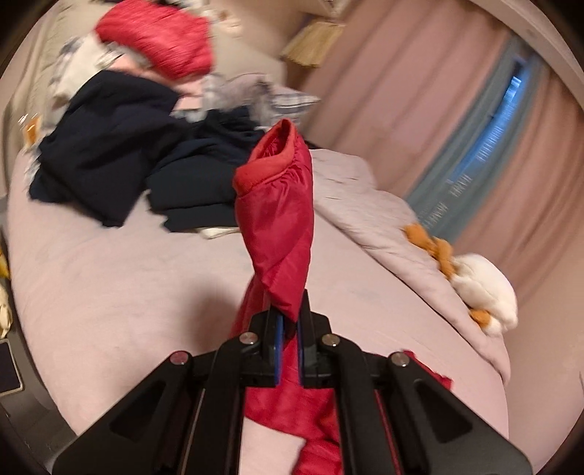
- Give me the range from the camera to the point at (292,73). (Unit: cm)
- 129.4 cm
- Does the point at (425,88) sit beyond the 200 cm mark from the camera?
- Nope
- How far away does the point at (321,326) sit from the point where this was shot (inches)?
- 3.6 in
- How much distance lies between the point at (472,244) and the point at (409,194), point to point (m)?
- 0.570 m
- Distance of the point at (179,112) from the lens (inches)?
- 20.0 in
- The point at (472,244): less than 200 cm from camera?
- Yep
